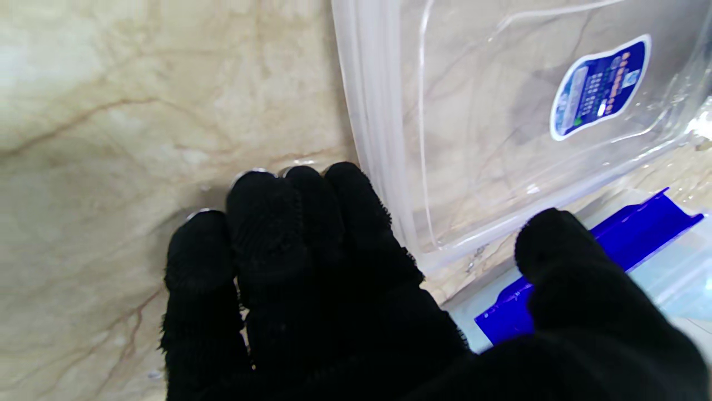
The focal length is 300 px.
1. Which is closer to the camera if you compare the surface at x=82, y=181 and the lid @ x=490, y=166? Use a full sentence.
Of the surface at x=82, y=181 and the lid @ x=490, y=166, the shallower in depth is the surface at x=82, y=181.
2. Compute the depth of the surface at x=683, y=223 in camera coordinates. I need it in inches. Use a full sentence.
The distance between the lens and the surface at x=683, y=223 is 7.3 in.
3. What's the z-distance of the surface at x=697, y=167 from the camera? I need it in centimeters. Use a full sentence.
The distance from the camera to the surface at x=697, y=167 is 27.2 cm.
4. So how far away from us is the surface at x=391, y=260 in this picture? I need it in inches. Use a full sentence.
The surface at x=391, y=260 sits 3.8 in from the camera.
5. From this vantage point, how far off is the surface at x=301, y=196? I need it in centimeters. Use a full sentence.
The distance from the camera to the surface at x=301, y=196 is 10.1 cm.
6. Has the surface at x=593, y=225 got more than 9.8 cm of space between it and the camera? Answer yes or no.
yes
